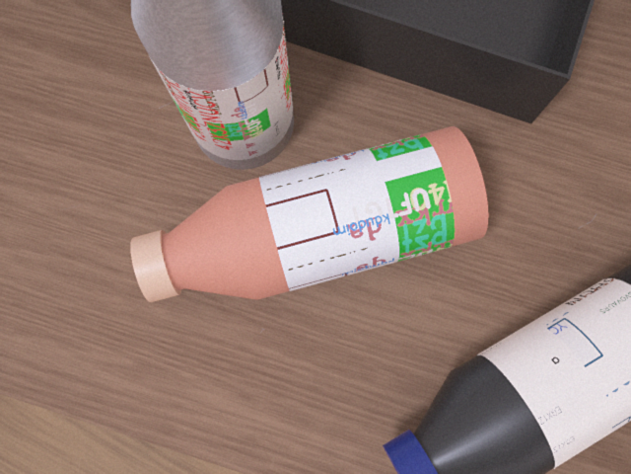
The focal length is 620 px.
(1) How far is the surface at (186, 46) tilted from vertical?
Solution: 23 deg
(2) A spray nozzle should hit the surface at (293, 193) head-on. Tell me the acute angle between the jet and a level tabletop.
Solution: 69 deg
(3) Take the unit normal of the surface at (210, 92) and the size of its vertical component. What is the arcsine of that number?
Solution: 1 deg
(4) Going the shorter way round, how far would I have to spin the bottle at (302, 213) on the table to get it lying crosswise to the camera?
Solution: 15 deg
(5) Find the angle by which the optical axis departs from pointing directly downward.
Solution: 12 deg
